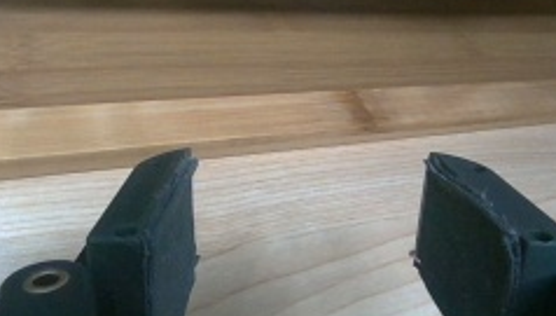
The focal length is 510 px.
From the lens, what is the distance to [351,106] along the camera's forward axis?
198mm

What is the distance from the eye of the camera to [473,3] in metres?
0.296

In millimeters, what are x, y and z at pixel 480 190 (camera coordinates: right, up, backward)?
(35, -6, -89)

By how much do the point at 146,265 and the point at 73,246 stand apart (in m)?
0.080

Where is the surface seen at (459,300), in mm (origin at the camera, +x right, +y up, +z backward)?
(33, -26, -91)

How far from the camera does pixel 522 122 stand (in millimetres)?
234

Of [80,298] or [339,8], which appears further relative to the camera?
[339,8]

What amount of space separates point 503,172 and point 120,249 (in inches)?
7.19

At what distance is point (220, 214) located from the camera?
0.526 feet

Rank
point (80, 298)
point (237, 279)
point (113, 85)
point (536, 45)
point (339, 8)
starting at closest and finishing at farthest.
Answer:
point (80, 298) < point (237, 279) < point (113, 85) < point (339, 8) < point (536, 45)

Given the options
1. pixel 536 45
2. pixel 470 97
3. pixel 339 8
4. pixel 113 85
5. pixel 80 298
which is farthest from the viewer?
pixel 536 45

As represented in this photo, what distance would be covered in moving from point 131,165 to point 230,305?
0.183 feet

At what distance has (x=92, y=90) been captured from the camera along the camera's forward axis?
0.572ft

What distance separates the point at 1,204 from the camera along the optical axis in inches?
5.62

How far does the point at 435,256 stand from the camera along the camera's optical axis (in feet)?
0.330

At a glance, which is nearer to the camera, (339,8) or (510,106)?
(510,106)

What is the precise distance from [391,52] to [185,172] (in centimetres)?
17.0

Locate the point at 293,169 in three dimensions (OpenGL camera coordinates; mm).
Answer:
(5, -4, -181)

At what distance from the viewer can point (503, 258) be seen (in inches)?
3.07

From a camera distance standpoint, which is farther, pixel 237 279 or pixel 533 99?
pixel 533 99

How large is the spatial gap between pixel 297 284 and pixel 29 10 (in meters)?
0.144

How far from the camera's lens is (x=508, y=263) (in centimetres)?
7.7

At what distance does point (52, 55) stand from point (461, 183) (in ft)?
0.491
